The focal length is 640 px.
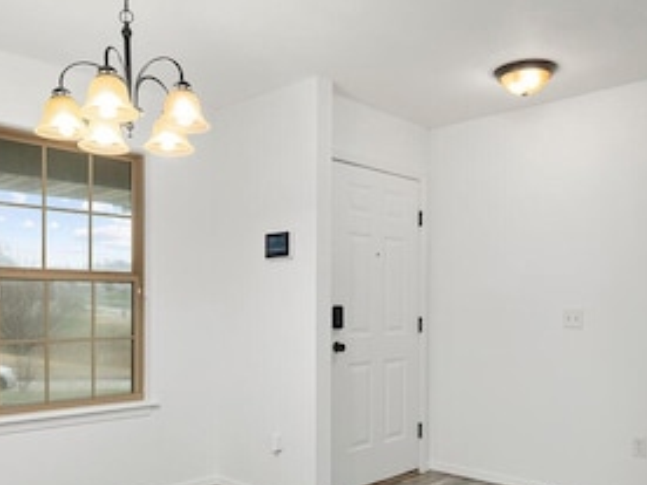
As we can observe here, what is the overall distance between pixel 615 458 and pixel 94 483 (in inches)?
123

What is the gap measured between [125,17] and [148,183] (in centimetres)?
125

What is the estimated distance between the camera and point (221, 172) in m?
4.47

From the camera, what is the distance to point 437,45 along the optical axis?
342 cm

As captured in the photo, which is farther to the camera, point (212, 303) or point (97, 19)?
point (212, 303)

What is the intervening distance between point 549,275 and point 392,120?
5.01ft

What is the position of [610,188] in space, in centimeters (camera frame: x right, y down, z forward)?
(177, -32, 397)

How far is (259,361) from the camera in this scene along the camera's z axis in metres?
4.10

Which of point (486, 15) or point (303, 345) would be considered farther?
point (303, 345)

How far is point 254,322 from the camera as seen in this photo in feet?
13.6

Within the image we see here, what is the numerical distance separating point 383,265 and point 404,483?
5.01 ft

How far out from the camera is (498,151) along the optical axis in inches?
178

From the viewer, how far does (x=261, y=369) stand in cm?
408

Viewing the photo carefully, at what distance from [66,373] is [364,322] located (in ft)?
6.21

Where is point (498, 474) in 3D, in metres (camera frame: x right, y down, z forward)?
(1.21, 1.62, 4.29)

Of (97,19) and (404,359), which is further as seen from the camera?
(404,359)

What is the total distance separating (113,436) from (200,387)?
0.68 metres

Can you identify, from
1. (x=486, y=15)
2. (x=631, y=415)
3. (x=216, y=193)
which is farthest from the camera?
(x=216, y=193)

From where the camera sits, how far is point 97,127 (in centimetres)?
227

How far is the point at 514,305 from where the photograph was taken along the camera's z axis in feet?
14.2

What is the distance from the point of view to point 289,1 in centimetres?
297

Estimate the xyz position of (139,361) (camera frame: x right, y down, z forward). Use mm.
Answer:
(-1169, 777, 4071)

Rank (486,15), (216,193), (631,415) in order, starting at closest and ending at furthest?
1. (486,15)
2. (631,415)
3. (216,193)
